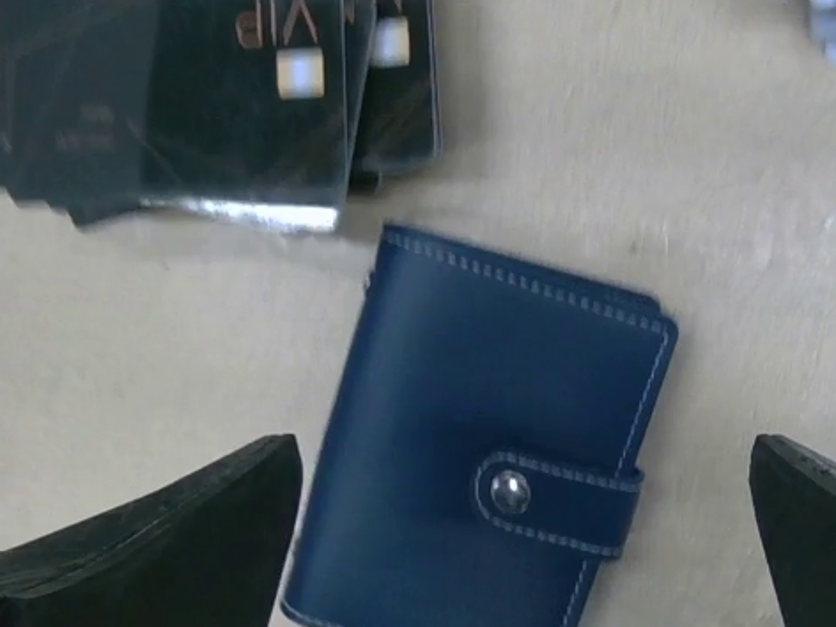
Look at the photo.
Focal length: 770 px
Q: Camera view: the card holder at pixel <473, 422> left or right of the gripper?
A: Left
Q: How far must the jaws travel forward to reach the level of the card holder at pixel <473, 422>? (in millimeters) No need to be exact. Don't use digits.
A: Thirty-one millimetres
